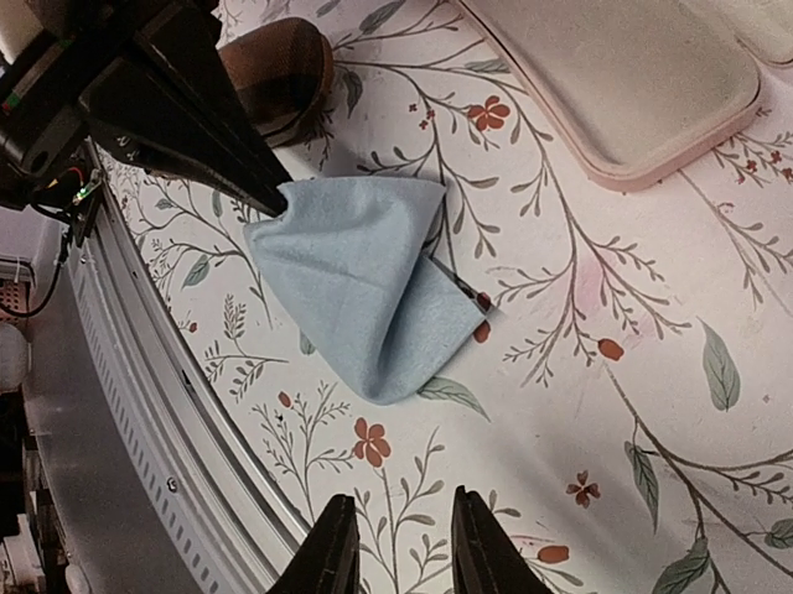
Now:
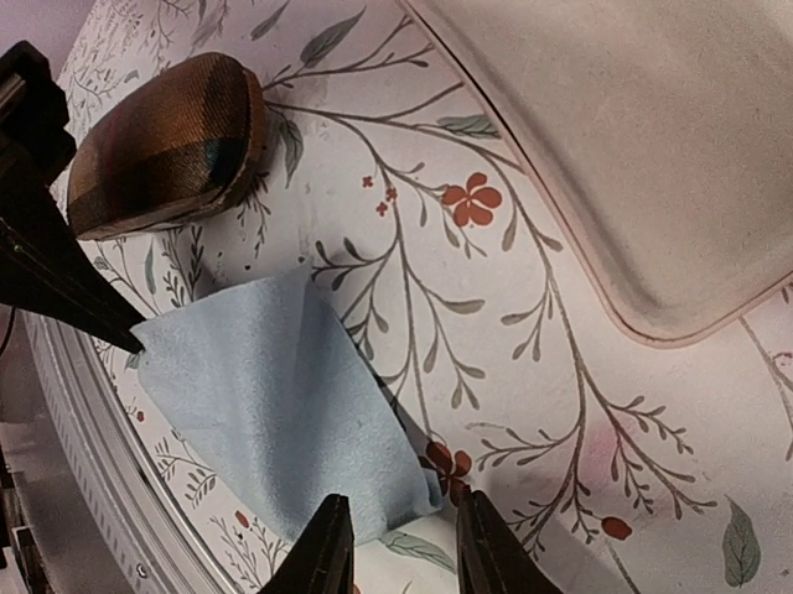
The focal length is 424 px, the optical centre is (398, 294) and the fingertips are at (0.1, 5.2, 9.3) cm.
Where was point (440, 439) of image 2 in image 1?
[465, 285]
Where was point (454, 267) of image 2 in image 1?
[476, 158]
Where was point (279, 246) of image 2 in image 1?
[341, 159]
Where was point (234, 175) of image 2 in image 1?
[310, 103]
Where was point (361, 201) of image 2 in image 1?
[407, 121]
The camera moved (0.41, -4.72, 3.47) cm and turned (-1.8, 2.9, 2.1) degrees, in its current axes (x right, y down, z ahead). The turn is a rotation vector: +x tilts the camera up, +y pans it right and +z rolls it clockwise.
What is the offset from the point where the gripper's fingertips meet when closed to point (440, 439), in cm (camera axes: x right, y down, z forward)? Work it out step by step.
Match in image 1: (465, 285)
Lens distortion: small
Corrected for the turn = (465, 285) rotated by (1.8, -2.9, -2.1) degrees = (443, 270)
Shift in y = 270 − 439 = -169 px
Pixels from centre = 270 − 294 = -24 px
Depth = (focal length × move down − pixels from centre × move ahead) ÷ shift = (424 × (-4.72) − (-24) × 3.47) ÷ (-169) = (-2001.28 − (-83.28)) ÷ (-169) = -1918 ÷ (-169) = 11.3 cm
Right of the camera ≈ 1.2 cm
Down from the camera ≈ 4.1 cm
Offset = (right, down, depth) − fingertips = (1.2, 4.1, 11.3) − (0.1, 5.2, 9.3) = (1.1, -1.1, 2.0) cm
Between the fingers? no
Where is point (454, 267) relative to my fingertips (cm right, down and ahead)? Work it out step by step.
Match in image 1: (476, 158)
Lens distortion: small
Corrected for the turn = (476, 158) rotated by (1.8, -2.9, -2.1) degrees = (449, 142)
Shift in y = 142 − 267 = -125 px
Pixels from centre = 142 − 294 = -152 px
Depth = (focal length × move down − pixels from centre × move ahead) ÷ shift = (424 × (-4.72) − (-152) × 3.47) ÷ (-125) = (-2001.28 − (-527.44)) ÷ (-125) = -1473.84 ÷ (-125) = 11.8 cm
Right of the camera = (x − centre x) × depth ÷ focal length = (454 − 398) × 11.8 ÷ 424 = 1.6 cm
Down from the camera = (y − centre y) × depth ÷ focal length = (267 − 294) × 11.8 ÷ 424 = -0.8 cm
Offset = (right, down, depth) − fingertips = (1.6, -0.8, 11.8) − (0.1, 5.2, 9.3) = (1.5, -6.0, 2.5) cm
Between the fingers? no
